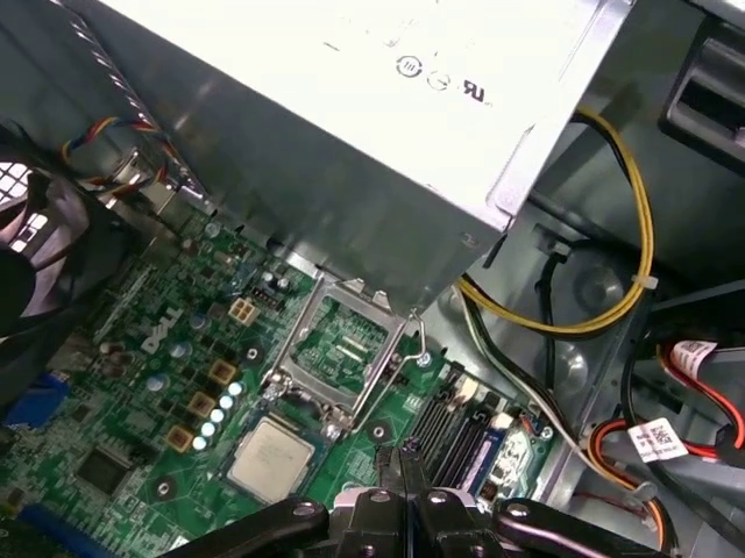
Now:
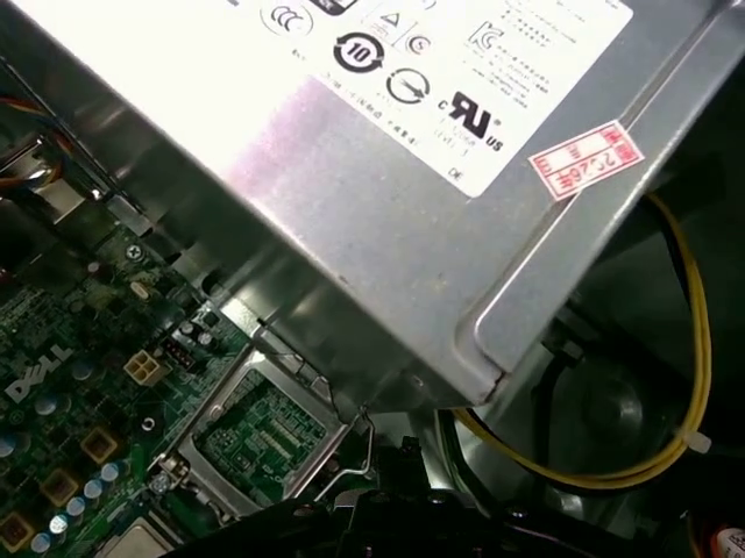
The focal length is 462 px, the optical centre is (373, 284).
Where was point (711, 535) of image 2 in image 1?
[671, 350]
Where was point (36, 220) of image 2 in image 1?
[144, 213]
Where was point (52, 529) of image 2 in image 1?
[205, 433]
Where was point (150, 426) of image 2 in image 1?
[254, 354]
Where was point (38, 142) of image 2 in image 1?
[135, 154]
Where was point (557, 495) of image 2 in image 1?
[565, 360]
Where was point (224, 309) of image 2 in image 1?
[289, 261]
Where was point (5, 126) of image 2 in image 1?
[117, 145]
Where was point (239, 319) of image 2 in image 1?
[301, 267]
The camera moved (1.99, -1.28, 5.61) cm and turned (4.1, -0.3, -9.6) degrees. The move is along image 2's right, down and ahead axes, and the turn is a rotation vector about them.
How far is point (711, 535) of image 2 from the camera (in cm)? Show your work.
In image 1: (671, 350)
Lens distortion: small
With the camera's turn undone = (671, 350) rotated by (-4.1, 0.3, 9.6) degrees = (661, 435)
Parallax in y = 435 - 535 = -100 px
Pixels from centre = 435 - 284 = 151 px
Depth = (focal length * move down - pixels from centre * move ahead) / parallax = (462 * (-1.28) - 151 * 5.61) / (-100) = (-591.36 - 847.11) / (-100) = -1438.47 / (-100) = 14.4 cm
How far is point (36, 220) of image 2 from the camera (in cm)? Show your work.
In image 1: (144, 213)
Lens distortion: small
With the camera's turn undone = (144, 213) rotated by (-4.1, 0.3, 9.6) degrees = (162, 210)
Parallax in x = 162 - 36 = 126 px
Pixels from centre = 162 - 373 = -211 px
Depth = (focal length * move right - pixels from centre * move ahead) / parallax = (462 * 1.99 - (-211) * 5.61) / 126 = (919.38 - (-1183.71)) / 126 = 2103.09 / 126 = 16.7 cm
